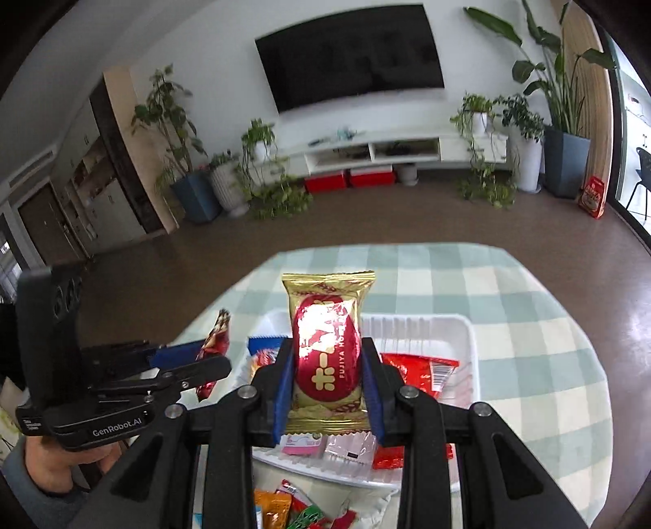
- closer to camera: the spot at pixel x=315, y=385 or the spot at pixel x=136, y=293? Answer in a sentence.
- In this photo, of the spot at pixel x=315, y=385 and the spot at pixel x=136, y=293, the one closer to the camera is the spot at pixel x=315, y=385.
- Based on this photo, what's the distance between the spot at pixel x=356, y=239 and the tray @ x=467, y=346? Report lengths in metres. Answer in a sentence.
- The actual distance between the spot at pixel x=356, y=239 and the tray @ x=467, y=346 is close to 1.21 meters.
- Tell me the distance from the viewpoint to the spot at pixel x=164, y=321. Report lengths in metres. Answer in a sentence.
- The spot at pixel x=164, y=321 appears at a camera distance of 1.35 meters.
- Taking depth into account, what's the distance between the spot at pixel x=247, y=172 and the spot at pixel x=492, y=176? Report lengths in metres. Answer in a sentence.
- Measured point to point, the spot at pixel x=247, y=172 and the spot at pixel x=492, y=176 are 1.97 meters apart.
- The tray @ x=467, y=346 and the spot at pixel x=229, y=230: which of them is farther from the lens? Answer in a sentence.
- Of the tray @ x=467, y=346 and the spot at pixel x=229, y=230, the more distant from the viewpoint is the spot at pixel x=229, y=230.
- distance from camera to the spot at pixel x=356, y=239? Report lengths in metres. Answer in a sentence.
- The estimated depth of the spot at pixel x=356, y=239 from the camera is 1.41 meters.
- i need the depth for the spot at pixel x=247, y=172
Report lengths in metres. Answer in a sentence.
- As far as I can tell, the spot at pixel x=247, y=172 is 1.95 meters from the camera.
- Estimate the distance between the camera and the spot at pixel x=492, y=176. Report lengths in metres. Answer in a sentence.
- In this image, the depth of the spot at pixel x=492, y=176 is roughly 1.37 meters.
